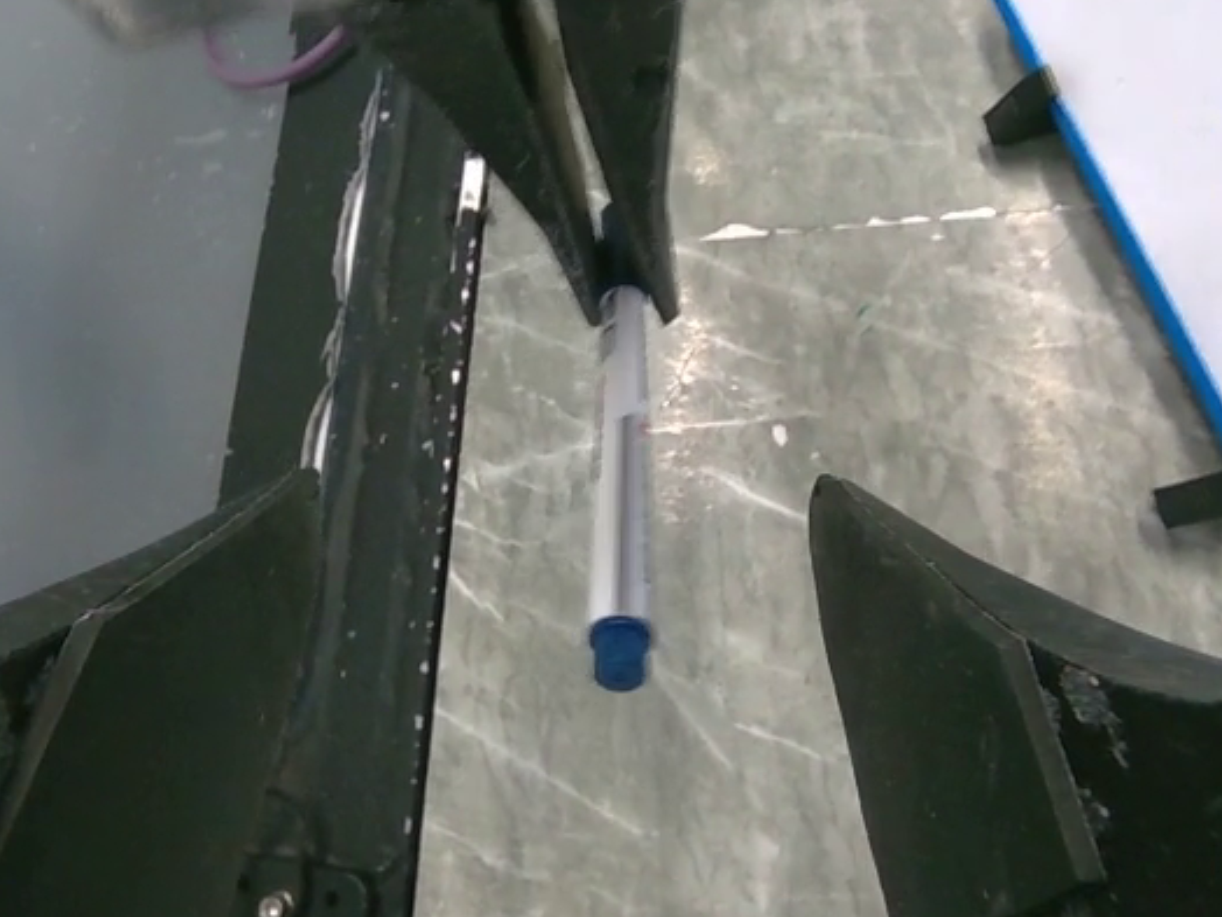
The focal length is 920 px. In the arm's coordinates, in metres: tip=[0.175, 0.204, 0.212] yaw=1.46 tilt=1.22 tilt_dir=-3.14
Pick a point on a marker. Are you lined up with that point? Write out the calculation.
Marker: pixel (626, 512)
Where the gripper would land if lowered vertically: (580, 514)
Offset right in the image ≈ 0.008 m
Offset up in the image ≈ 0.000 m
Image right, in the arm's axes = (cos(yaw), sin(yaw)) = (cos(1.46), sin(1.46)) = (0.111, 0.994)
Image up, in the arm's axes = (-sin(yaw), cos(yaw)) = (-0.994, 0.111)
Move = offset right × image right + offset up × image up = 0.008 × (0.111, 0.994) + 0.000 × (-0.994, 0.111) = (0.001, 0.008) m
New position = tip + move = (0.175, 0.204) + (0.001, 0.008) = (0.176, 0.212) m
Length of the move = √(0.001² + 0.008²) = 0.008 m
Lined up (within 0.02 m)? 0.008 < 0.02, so yes
